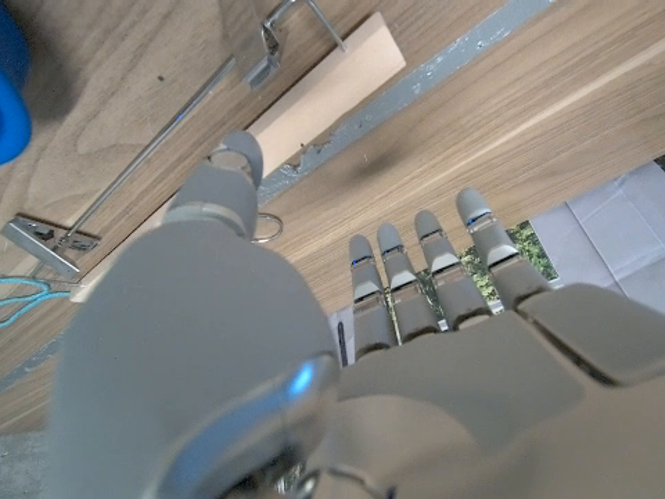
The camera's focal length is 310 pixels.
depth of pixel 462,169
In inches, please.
11.1
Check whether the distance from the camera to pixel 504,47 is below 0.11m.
no
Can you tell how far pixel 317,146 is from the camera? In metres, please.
0.235
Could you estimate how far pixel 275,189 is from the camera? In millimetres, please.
265
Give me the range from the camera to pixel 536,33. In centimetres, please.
19.0
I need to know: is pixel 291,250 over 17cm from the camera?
yes
